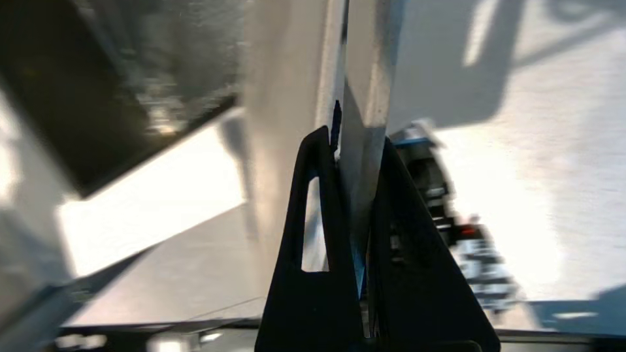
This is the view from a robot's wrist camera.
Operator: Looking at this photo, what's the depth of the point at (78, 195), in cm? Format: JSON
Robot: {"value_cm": 62.9}
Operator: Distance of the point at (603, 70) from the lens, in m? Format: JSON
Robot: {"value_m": 0.343}
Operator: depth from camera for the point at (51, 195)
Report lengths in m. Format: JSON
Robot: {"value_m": 0.642}
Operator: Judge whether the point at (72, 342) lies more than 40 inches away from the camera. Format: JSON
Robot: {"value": false}
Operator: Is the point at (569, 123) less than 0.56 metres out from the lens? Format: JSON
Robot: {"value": true}
